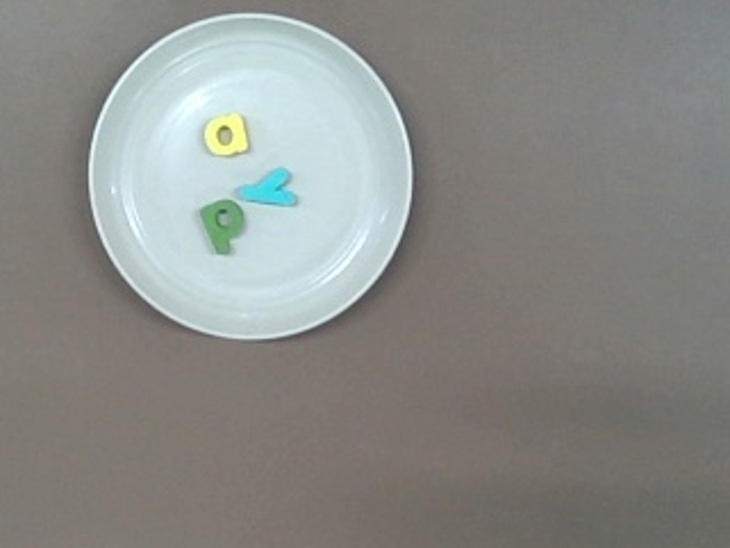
Question: Quick one: depth of the surface at x=53, y=410? I need it in cm. Just the number.
Answer: 57

Question: Is the surface at x=419, y=289 less than 86 cm from the camera?
Answer: Yes

Question: Depth to the surface at x=176, y=412, please. I need it in cm. Just the number.
Answer: 58

Question: The surface at x=715, y=308 is how far from the camera? I need it in cm. Just the number.
Answer: 60

Question: How far does the camera sit from the surface at x=48, y=255? I need it in cm. Just the number.
Answer: 56

